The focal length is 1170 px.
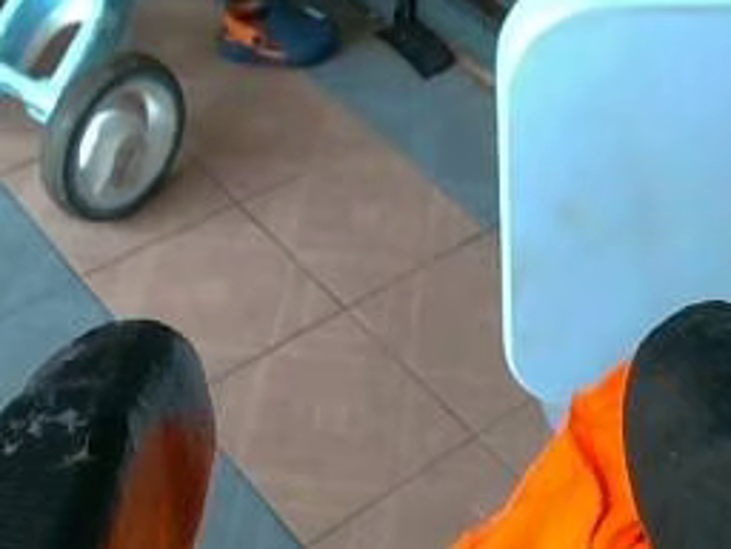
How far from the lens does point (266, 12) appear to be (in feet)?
4.404

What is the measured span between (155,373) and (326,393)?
0.966 meters

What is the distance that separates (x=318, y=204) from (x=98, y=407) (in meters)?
1.121

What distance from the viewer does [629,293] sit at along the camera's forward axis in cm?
42.5

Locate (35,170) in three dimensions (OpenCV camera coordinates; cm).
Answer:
(-34.8, -10.9, 121.6)

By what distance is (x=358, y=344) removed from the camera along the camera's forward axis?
3.548 feet

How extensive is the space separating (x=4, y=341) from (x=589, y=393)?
0.872m

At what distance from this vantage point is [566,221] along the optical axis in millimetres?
408

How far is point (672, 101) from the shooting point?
377 millimetres

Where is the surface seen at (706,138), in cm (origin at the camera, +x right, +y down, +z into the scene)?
(11.3, -4.5, 38.5)

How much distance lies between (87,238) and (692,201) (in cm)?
85.2

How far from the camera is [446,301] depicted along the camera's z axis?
111.7 centimetres

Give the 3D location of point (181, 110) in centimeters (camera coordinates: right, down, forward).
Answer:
(-18.5, -16.4, 116.2)

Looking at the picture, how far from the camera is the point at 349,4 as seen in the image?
4.650 feet

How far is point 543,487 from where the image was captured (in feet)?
0.963

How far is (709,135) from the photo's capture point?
384 mm
